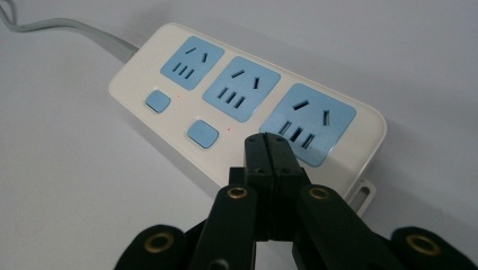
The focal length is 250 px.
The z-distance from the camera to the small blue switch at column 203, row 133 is 12.9 cm.
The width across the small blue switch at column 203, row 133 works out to 1.1 cm.
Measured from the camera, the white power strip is 13.8 cm away.
